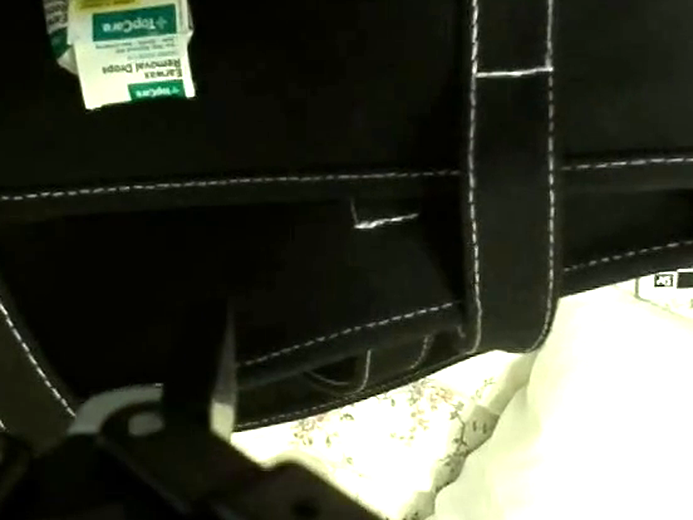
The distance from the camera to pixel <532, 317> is 13.0 inches.
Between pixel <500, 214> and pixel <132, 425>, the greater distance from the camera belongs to pixel <500, 214>.
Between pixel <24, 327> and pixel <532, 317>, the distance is 7.2 inches.
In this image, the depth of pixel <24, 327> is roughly 13.1 inches.
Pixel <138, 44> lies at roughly 13.6 inches from the camera.
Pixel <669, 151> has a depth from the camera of 11.6 inches.
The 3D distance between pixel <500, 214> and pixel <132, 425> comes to 8.5 inches.
